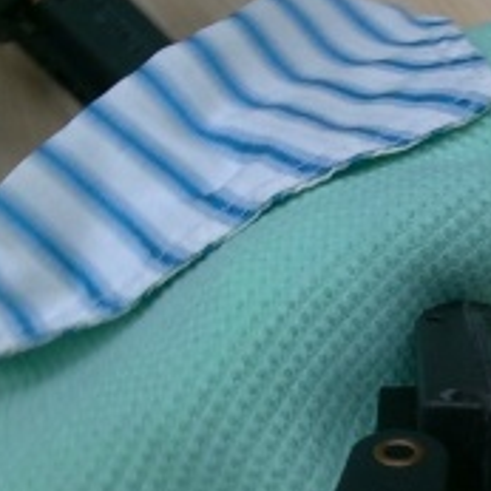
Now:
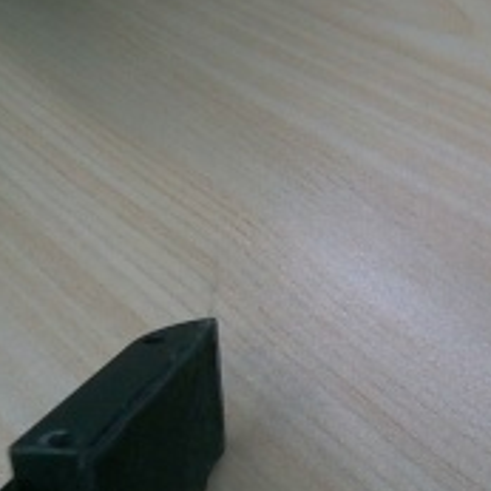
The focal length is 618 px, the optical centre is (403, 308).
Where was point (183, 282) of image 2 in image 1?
out of view
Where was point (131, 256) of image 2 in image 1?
out of view
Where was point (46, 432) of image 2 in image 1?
on the gripper
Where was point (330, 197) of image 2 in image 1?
out of view
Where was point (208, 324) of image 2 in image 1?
on the gripper
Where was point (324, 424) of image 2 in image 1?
out of view
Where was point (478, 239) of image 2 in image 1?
out of view
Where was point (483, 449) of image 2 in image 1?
out of view
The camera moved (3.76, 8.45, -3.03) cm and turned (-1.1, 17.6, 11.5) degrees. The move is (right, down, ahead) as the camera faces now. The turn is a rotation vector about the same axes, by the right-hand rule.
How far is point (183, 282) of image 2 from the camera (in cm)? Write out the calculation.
Same point in image 1: out of view, so can't triangulate
Estimated depth ≈ 11.8 cm
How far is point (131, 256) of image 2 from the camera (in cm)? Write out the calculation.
Same point in image 1: out of view, so can't triangulate
Estimated depth ≈ 12.1 cm
